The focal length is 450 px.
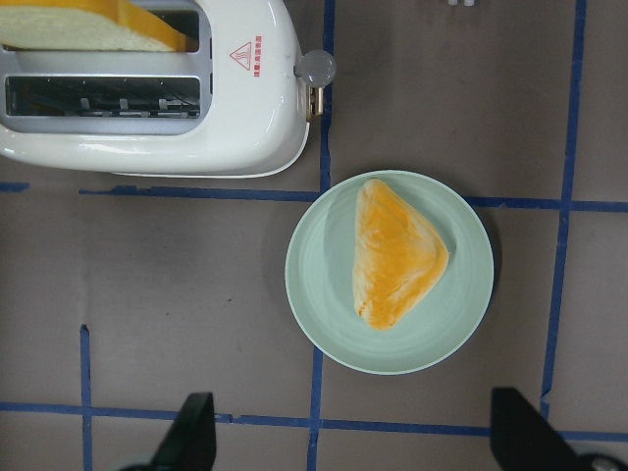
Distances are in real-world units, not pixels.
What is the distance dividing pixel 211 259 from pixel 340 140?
17.7 cm

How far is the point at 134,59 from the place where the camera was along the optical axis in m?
0.297

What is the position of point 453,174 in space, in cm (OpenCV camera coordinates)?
(13.2, -5.8, 44.7)

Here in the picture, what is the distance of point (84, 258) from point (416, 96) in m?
0.373

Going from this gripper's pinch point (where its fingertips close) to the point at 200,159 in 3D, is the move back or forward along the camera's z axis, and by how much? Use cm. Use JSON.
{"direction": "forward", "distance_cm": 14.2}

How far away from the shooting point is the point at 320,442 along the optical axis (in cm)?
48.1

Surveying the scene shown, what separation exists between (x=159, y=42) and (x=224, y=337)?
0.976 ft

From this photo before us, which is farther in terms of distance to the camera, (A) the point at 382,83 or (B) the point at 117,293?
(B) the point at 117,293

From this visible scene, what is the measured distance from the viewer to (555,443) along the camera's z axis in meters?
0.111

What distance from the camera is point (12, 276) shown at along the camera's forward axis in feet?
1.550

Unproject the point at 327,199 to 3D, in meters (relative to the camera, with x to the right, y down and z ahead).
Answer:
(0.007, -0.032, 0.436)

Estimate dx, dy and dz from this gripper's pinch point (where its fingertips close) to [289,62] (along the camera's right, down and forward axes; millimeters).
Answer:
(-30, -171, 136)

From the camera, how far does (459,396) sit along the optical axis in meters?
0.471

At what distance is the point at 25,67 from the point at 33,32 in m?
0.046

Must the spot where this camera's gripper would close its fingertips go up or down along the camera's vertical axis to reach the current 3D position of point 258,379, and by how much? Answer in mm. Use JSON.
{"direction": "down", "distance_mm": 94}

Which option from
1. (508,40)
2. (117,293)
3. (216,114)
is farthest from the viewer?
(117,293)

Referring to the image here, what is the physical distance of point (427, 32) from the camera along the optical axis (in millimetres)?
433

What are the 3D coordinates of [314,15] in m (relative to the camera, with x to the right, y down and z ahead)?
(-0.005, -0.209, 0.434)

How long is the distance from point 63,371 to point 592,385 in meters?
0.555

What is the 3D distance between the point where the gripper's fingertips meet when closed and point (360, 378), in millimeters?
328

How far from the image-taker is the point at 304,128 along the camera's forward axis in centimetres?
39.5

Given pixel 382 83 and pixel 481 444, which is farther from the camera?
pixel 481 444

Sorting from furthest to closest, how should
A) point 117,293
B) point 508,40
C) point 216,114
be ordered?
point 117,293 > point 508,40 > point 216,114

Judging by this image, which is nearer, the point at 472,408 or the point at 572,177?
the point at 572,177

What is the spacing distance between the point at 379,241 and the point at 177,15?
239 mm

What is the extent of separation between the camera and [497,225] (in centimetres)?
45.0

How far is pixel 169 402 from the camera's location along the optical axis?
1.581 ft
